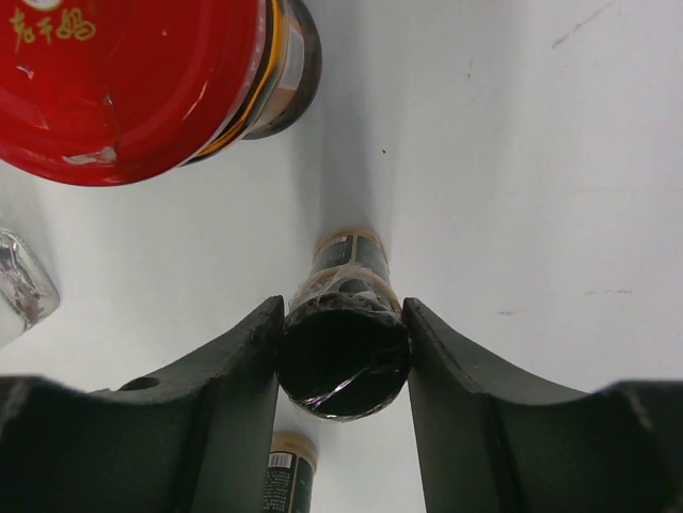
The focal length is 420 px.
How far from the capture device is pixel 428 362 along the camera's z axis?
0.089 metres

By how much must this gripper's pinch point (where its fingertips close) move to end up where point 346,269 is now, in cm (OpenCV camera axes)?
(0.1, -1.3, 0.1)

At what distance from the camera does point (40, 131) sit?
72mm

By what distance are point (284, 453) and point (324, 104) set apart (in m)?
0.200

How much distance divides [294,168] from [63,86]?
14.0 centimetres

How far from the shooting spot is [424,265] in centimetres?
22.2

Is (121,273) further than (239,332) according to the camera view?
Yes

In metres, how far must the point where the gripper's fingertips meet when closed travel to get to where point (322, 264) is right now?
0.032

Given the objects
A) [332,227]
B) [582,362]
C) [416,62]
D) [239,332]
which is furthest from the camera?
[582,362]

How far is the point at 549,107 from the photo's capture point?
193 mm

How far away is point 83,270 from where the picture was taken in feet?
0.759

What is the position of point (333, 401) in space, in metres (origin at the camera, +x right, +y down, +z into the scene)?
(-0.004, 0.042, 0.122)

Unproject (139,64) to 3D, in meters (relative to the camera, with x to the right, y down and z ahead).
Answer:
(-0.034, -0.032, 0.068)

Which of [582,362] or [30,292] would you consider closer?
[30,292]

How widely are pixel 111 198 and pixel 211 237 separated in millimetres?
55

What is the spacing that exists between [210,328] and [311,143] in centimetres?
12.0

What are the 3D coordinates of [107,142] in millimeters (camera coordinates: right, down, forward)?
(-42, -21, 73)

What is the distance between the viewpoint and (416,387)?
0.089m

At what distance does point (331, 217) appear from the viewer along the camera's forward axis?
0.215 metres

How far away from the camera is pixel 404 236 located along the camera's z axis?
0.217 metres

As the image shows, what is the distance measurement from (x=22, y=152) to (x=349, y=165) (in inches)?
5.78

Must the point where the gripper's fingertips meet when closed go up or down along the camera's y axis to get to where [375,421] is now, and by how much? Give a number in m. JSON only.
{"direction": "down", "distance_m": 0.084}

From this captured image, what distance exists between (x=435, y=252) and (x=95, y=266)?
0.187 m

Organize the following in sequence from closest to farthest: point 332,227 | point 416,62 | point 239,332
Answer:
point 239,332
point 416,62
point 332,227

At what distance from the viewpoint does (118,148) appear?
2.89 inches

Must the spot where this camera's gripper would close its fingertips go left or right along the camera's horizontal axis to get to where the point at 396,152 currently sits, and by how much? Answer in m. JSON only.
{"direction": "right", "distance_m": 0.025}

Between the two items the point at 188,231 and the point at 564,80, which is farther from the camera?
the point at 188,231
